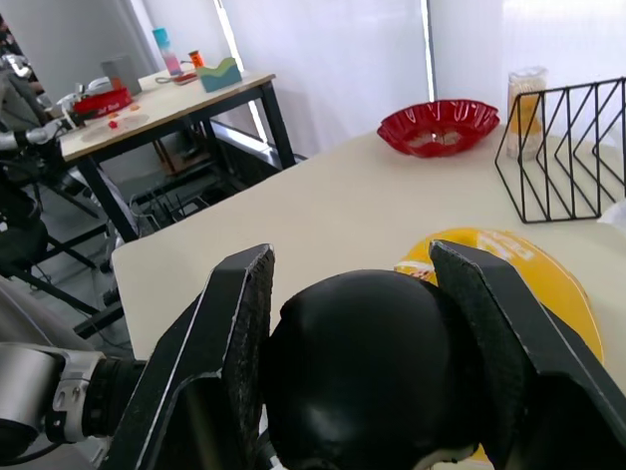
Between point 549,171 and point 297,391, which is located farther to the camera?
point 549,171

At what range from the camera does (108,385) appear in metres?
0.312

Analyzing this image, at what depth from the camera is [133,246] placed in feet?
2.465

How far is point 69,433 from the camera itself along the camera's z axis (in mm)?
302

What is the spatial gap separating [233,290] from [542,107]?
0.558 meters

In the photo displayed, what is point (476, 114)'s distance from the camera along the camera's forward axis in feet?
2.552

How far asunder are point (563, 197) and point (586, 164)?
0.100 meters

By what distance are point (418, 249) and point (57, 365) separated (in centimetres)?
31.7

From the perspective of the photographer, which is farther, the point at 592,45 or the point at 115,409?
the point at 592,45

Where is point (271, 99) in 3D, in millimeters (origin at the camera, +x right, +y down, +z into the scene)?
(-159, -523, 1499)

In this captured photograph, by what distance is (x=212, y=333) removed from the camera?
63 millimetres

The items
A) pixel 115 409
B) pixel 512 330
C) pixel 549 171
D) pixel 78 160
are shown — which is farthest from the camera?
pixel 78 160

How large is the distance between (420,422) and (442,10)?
1.018 meters

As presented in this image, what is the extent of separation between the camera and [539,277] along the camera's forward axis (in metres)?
0.269

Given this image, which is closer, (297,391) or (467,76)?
(297,391)

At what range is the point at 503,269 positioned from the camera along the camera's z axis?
0.073 meters

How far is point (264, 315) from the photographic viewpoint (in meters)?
0.086

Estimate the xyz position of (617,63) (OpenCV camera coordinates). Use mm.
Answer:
(496, -279, 624)

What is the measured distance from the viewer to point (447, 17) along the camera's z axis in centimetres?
87.4

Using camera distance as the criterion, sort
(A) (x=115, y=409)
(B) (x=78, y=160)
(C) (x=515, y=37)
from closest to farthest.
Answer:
(A) (x=115, y=409), (C) (x=515, y=37), (B) (x=78, y=160)

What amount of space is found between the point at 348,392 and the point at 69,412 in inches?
12.89

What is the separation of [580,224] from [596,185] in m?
0.096

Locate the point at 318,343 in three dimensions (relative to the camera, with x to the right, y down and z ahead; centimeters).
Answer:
(0.1, 2.0, 7.3)
